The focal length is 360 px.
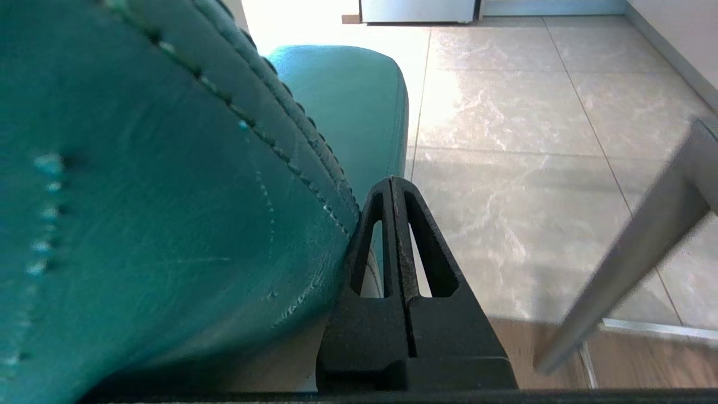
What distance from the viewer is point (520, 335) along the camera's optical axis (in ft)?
2.677

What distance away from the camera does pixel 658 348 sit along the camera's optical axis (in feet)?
2.502

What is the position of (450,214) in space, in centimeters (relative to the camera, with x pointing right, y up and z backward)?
(27.4, -3.4, -110.5)

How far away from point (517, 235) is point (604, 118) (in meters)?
0.739

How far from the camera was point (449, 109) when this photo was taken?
4.970 ft

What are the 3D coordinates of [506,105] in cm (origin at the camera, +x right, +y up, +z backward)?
(60.5, 40.7, -150.1)

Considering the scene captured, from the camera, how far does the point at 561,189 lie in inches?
44.80

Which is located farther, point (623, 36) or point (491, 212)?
point (623, 36)

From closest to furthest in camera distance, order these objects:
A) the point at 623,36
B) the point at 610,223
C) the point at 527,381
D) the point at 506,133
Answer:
1. the point at 527,381
2. the point at 610,223
3. the point at 506,133
4. the point at 623,36

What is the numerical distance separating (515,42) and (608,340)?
1572 mm

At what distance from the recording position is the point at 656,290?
854 mm

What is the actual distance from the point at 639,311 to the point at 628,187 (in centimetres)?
46.7

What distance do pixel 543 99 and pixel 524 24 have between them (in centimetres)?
68.5

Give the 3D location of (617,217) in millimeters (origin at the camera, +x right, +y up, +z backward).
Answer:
(740, -43, -1034)

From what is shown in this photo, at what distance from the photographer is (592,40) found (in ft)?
5.862

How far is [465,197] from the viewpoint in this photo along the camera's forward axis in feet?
3.775

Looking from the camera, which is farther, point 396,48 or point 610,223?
point 396,48

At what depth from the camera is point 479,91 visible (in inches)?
62.60

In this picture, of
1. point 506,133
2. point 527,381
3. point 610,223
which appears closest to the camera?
point 527,381

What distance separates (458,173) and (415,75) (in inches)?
28.53

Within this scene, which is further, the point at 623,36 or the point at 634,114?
the point at 623,36

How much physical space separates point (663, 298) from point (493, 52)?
1399 millimetres

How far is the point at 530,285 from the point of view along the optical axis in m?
0.902
